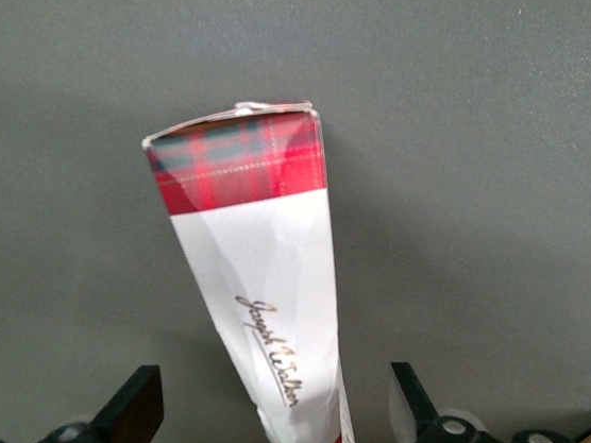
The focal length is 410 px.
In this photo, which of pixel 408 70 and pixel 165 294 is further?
pixel 165 294

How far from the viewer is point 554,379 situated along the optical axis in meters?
0.223

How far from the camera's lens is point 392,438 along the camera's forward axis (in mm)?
235

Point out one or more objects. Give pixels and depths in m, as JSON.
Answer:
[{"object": "box", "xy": [258, 286], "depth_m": 0.094}]

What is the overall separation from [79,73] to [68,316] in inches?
4.81

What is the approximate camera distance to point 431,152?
0.630 ft

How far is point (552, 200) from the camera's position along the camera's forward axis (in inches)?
7.75

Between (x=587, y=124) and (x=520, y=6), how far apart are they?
6.2 cm

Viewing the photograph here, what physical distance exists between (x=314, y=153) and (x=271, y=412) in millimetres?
67

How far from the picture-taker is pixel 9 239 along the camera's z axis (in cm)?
20.7

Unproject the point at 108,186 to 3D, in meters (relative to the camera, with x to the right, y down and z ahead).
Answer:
(-0.089, -0.017, 0.198)

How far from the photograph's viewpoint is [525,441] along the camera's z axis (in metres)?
0.096

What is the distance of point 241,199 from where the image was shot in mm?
90

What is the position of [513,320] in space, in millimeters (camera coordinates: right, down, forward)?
(116, 53, 214)

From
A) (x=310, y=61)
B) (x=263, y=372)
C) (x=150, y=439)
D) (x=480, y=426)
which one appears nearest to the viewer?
(x=263, y=372)

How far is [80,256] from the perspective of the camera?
0.208 metres

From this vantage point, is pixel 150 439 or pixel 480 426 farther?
pixel 480 426
